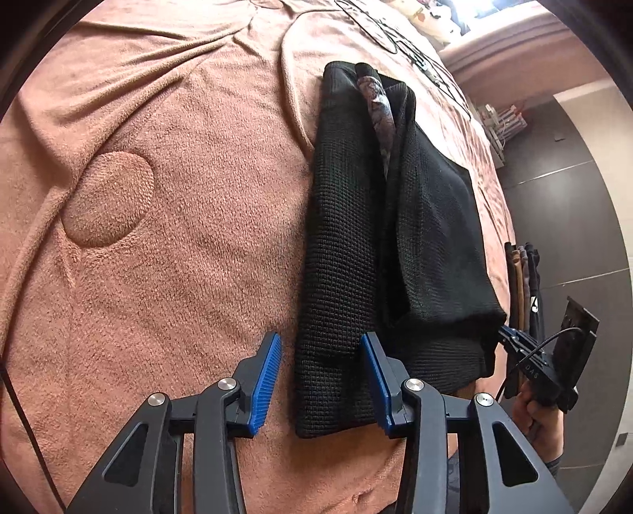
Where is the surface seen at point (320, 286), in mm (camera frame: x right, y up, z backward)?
(2, -6, -121)

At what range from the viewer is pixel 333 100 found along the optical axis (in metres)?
0.16

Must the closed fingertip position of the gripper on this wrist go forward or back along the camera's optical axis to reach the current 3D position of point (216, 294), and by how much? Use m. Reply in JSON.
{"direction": "back", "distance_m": 0.021}

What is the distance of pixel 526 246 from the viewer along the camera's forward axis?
40.7cm

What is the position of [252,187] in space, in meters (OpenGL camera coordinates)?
(-0.037, 0.050, -0.131)

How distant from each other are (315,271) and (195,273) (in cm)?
6.0

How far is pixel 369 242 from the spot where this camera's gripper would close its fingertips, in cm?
6.2

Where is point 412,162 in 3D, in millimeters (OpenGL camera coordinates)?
(66, 78, -148)

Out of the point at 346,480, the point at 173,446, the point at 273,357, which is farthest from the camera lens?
the point at 346,480

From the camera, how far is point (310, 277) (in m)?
0.12

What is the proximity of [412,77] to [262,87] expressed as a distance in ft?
1.29

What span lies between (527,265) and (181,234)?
0.60m

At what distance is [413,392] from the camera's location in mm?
72

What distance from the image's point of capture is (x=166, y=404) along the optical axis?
6.1cm

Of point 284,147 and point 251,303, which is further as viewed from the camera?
point 284,147

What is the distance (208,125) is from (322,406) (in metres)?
0.17

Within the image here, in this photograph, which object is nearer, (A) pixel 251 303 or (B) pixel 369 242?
(A) pixel 251 303

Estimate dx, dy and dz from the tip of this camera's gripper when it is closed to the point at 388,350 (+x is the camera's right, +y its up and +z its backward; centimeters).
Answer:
(4.2, -1.0, -0.3)

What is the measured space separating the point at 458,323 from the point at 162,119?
0.841 ft

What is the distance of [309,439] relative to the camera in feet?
0.39

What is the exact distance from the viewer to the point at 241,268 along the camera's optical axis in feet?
0.39

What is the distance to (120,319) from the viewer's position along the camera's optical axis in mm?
83

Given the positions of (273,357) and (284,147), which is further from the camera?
(284,147)

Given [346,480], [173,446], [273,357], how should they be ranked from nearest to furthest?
[173,446] → [273,357] → [346,480]

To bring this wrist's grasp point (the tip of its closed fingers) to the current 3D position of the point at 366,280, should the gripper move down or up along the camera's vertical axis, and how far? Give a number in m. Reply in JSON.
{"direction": "up", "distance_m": 0.031}

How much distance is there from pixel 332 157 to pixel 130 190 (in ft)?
0.39

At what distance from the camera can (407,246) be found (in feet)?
0.46
